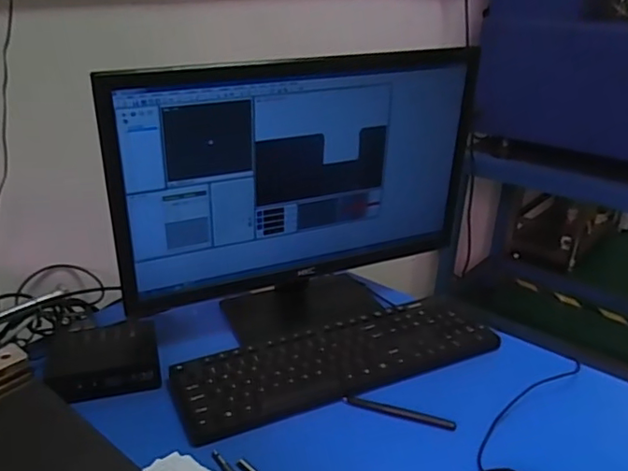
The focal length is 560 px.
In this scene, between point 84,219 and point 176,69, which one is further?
point 84,219

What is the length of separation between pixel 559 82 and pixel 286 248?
0.918m

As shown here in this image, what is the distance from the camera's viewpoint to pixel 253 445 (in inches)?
23.81

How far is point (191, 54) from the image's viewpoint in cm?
96.1

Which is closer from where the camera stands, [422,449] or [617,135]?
[422,449]

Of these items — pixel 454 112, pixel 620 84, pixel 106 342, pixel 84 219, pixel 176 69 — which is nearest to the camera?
pixel 176 69

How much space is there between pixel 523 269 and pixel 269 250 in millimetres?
1463

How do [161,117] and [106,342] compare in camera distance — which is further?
[106,342]

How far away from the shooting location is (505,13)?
1.370m

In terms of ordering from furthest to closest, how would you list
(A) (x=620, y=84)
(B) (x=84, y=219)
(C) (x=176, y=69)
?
(A) (x=620, y=84)
(B) (x=84, y=219)
(C) (x=176, y=69)

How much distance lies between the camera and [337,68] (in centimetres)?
68.8

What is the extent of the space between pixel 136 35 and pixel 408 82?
0.440 meters

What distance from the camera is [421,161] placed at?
789 millimetres

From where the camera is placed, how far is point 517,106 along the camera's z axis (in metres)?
1.446

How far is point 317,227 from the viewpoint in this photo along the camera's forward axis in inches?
30.50

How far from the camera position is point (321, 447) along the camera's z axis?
0.612m

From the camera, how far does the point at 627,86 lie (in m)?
1.225

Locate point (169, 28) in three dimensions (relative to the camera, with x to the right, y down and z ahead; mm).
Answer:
(-238, -341, 911)

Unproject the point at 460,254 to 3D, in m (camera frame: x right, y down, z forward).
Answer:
(0.425, 0.056, 1.661)

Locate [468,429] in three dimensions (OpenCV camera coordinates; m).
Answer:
(0.174, 0.219, 0.643)

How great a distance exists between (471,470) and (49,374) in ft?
1.574

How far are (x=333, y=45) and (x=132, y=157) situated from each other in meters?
0.695

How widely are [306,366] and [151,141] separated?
32.8 cm
